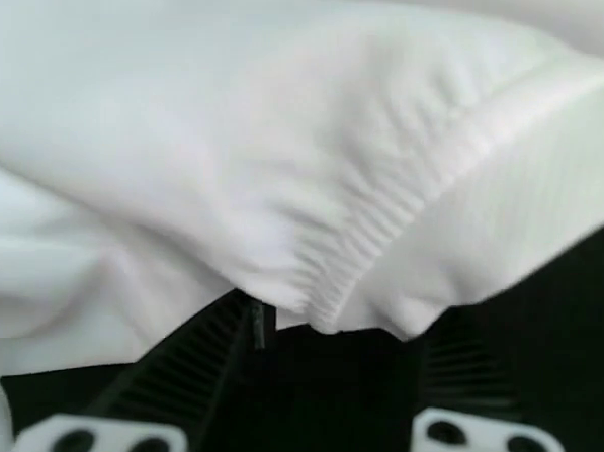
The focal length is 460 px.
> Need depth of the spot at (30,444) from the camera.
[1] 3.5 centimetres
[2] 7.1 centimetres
[2]
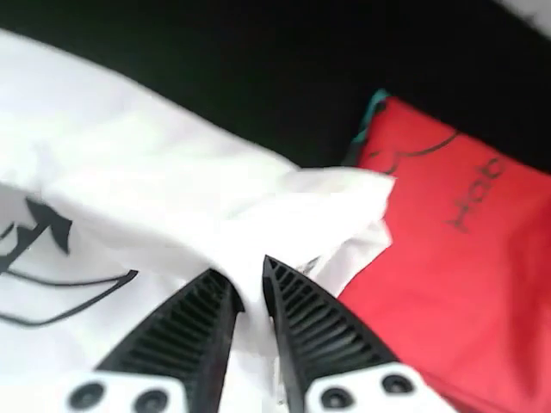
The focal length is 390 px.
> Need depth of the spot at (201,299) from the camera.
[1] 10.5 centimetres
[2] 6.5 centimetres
[1]
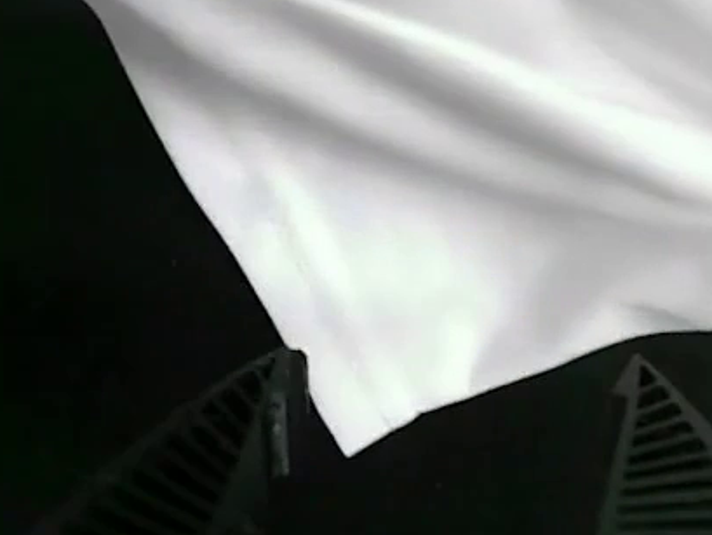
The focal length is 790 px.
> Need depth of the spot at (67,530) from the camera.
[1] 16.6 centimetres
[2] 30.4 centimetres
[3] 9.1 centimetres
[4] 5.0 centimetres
[3]
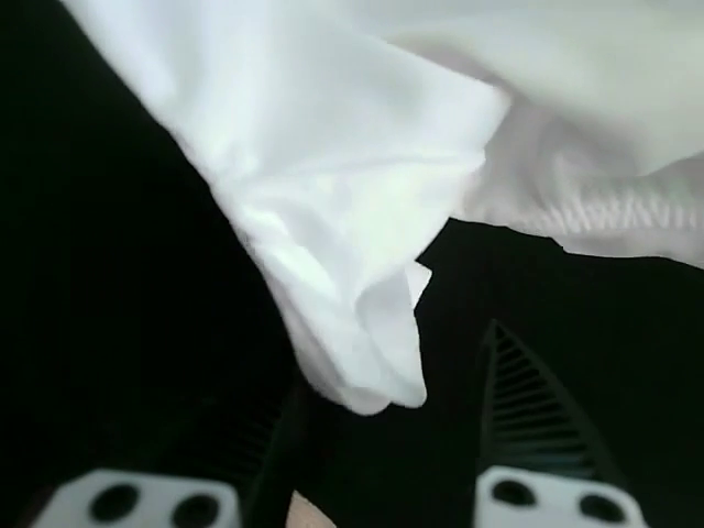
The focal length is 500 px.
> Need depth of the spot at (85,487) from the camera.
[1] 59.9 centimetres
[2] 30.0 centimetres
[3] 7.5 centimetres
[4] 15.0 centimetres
[3]
